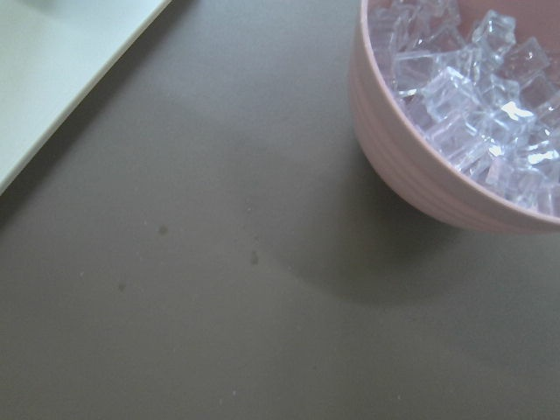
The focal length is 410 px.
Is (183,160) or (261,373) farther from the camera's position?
(183,160)

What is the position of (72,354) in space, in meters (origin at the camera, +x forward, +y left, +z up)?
(0.219, 0.112, -0.077)

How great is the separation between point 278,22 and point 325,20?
37 mm

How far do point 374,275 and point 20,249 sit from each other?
0.213 m

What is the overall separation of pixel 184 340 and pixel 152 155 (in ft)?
0.376

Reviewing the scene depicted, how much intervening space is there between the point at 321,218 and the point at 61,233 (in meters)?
0.158

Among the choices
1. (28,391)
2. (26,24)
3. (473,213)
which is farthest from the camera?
(26,24)

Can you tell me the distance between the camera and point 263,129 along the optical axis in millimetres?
278

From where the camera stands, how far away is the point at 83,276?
230 millimetres

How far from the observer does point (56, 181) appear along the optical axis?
23.9 centimetres

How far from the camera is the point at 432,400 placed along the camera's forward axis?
0.849 ft

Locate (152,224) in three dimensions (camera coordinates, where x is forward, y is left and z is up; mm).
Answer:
(246, 77, -7)

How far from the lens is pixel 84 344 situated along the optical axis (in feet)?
0.728

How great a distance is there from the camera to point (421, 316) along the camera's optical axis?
271 millimetres

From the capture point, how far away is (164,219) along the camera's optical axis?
0.248 meters

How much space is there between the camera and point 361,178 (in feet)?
0.936

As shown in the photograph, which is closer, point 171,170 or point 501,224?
point 501,224

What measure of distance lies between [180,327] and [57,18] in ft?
0.692

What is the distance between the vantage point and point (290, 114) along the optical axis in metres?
0.285

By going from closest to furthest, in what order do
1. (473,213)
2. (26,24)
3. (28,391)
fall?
1. (473,213)
2. (28,391)
3. (26,24)

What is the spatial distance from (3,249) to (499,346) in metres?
0.316

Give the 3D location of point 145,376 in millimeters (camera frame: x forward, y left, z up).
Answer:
(225, 75, -91)
